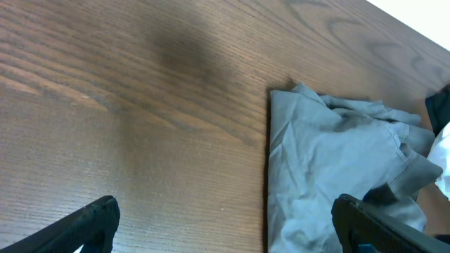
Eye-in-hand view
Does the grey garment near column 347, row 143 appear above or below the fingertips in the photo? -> above
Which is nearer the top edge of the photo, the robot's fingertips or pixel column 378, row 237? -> the robot's fingertips
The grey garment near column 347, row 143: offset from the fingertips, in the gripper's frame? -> 18.3 centimetres to the right / 10.2 centimetres down / 22.7 centimetres forward
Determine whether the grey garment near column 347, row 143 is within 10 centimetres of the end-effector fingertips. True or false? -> false
